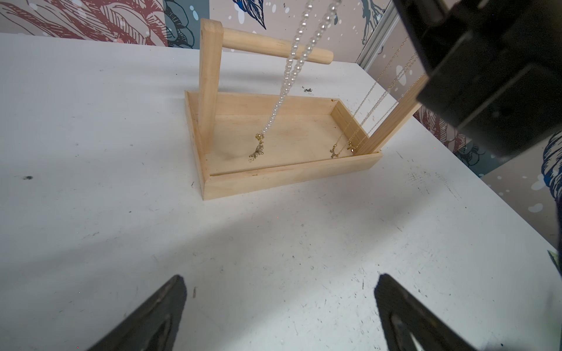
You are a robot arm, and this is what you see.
Query: If the robot picked up the pale wooden jewelry display stand located at column 227, row 117, which way would it have to carry it in the image to reach the post located at column 211, row 27, down or up?
Result: up
Query: Camera-relative depth: does the pale wooden jewelry display stand located at column 227, row 117 move closer or farther to get to the post located at column 211, row 27?
Result: closer
Query: would moving the pale wooden jewelry display stand located at column 227, row 117 left put more distance between it and the gripper?
Result: yes
Query: left or right: gripper position relative to the post located at column 211, row 27 in the image?
Result: right
